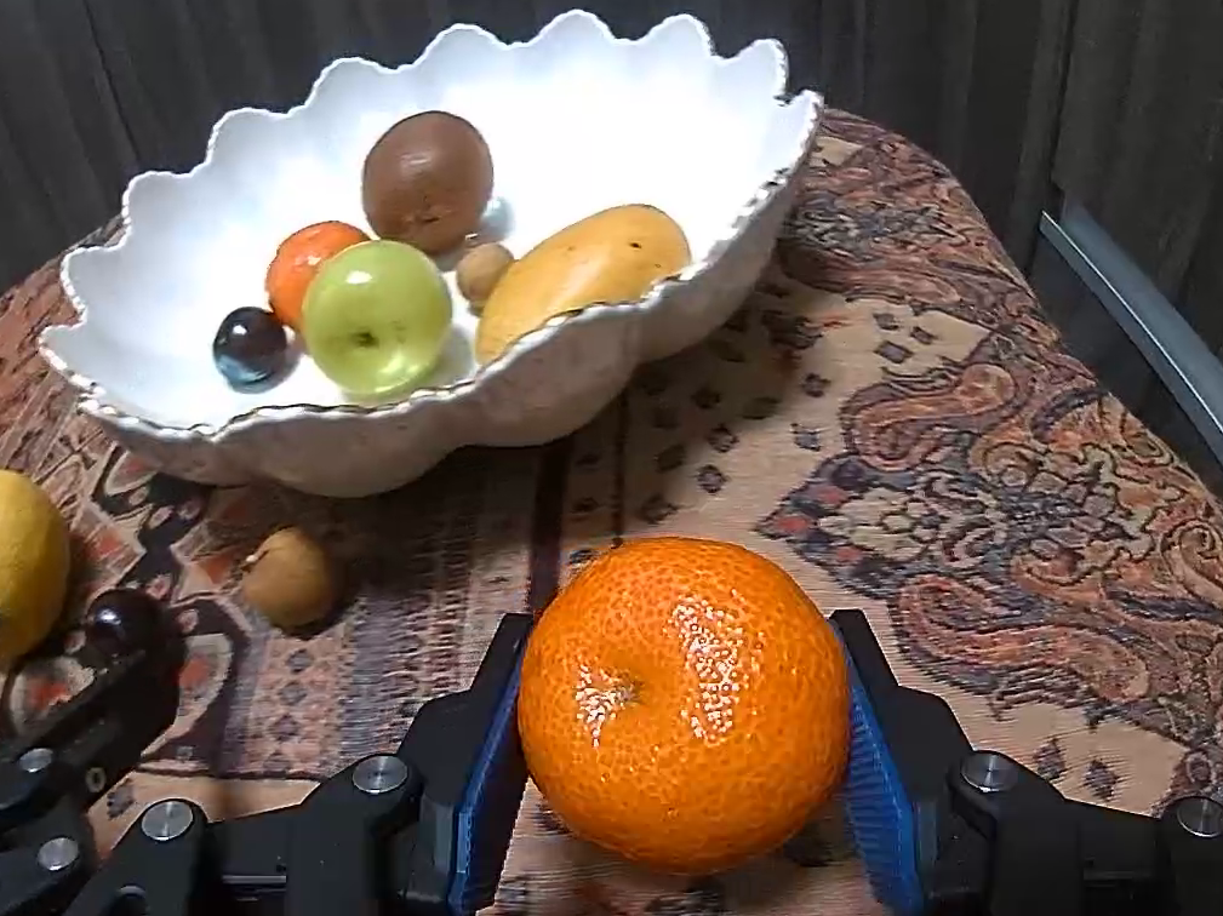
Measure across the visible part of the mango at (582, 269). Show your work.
Real size: about 6.3 cm
Edge pixels: (481, 314), (679, 228)
Size in pixels = sqrt((679 - 481)^2 + (314 - 228)^2) = 216 px
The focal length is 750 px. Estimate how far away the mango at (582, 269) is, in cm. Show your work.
Distance = focal length * real size / size in pixels = 750 * 6.3 / 216 = 21.9 cm
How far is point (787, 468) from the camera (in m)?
0.20
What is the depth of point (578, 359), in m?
0.15
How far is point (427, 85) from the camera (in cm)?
33.0
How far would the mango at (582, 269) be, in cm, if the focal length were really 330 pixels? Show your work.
Distance = focal length * real size / size in pixels = 330 * 6.3 / 216 = 9.6 cm
